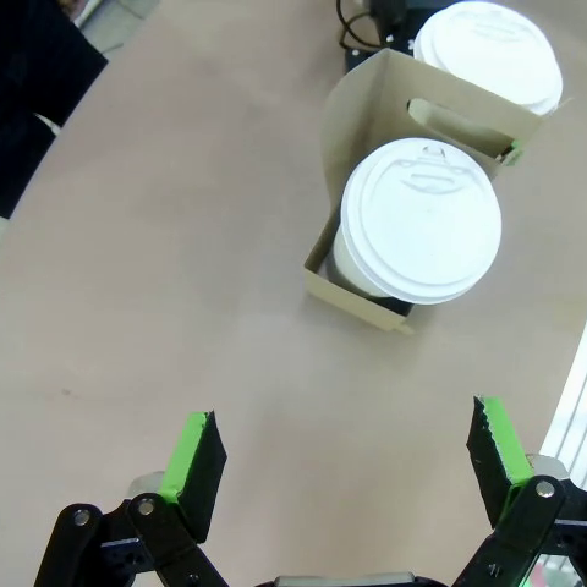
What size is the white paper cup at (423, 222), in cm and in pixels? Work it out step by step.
Actual span ≈ 8.7 cm
Edges: (342, 206), (499, 237)
Apparent span = √((499 − 342)² + (237 − 206)²) = 160 px
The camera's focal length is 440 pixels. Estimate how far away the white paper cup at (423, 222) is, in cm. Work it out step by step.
Distance = focal length × actual span ÷ apparent span = 440 × 8.7 ÷ 160 = 23.9 cm
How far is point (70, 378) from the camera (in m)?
0.371
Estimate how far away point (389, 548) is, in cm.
35.4
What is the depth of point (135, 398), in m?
0.371
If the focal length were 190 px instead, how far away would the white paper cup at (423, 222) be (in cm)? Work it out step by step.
Distance = focal length × actual span ÷ apparent span = 190 × 8.7 ÷ 160 = 10.3 cm
